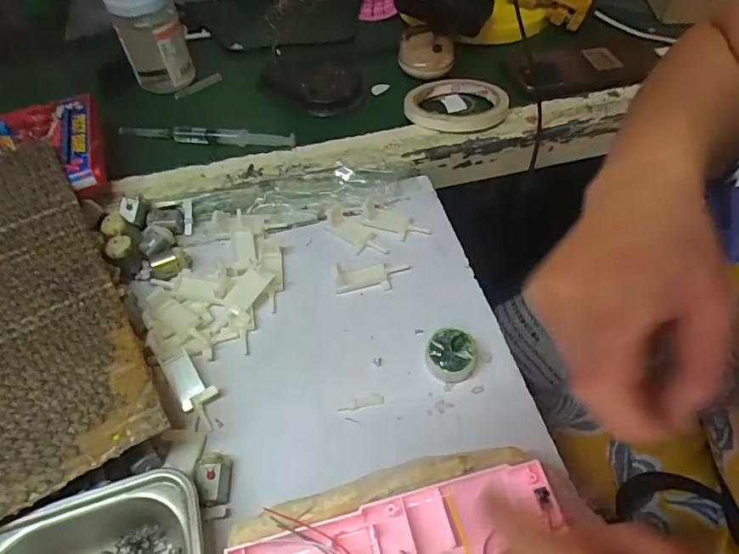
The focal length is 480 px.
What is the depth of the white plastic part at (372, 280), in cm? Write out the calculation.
Edges: (333, 269), (410, 268)
Real span: about 5.8 cm
Span in the image = sqrt((410 - 333)^2 + (269 - 268)^2) = 77 px
Distance from the camera = focal length * real span / span in the image = 480 * 5.8 / 77 = 36.2 cm
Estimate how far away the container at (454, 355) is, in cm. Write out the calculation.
Edges: (451, 327), (451, 382)
Real span: about 3.7 cm
Span in the image = 382 - 327 = 55 px
Distance from the camera = focal length * real span / span in the image = 480 * 3.7 / 55 = 32.3 cm
